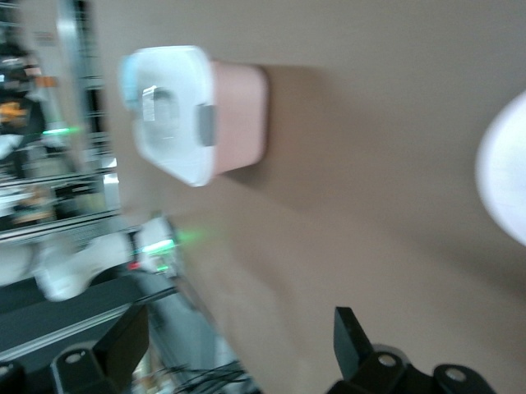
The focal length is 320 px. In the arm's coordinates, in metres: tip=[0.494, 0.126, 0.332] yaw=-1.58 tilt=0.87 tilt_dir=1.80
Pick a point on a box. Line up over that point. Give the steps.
Box: at (189, 115)
Spot straight below the gripper: (466, 191)
Error right in the image ≈ -0.391 m
Error up in the image ≈ 0.082 m
Image right, in the arm's axes = (cos(yaw), sin(yaw)) = (cos(-1.58), sin(-1.58)) = (-0.009, -1.000)
Image up, in the arm's axes = (-sin(yaw), cos(yaw)) = (1.000, -0.009)
Move = error right · image right + error up · image up = -0.391 · (-0.009, -1.000) + 0.082 · (1.000, -0.009) = (0.086, 0.390) m
Goal = tip + move = (0.494, 0.126) + (0.086, 0.390) = (0.580, 0.516) m
Length of the move = √(0.086² + 0.390²) = 0.399 m
Lined up already (within 0.02 m)? 0.399 ≥ 0.02, so no
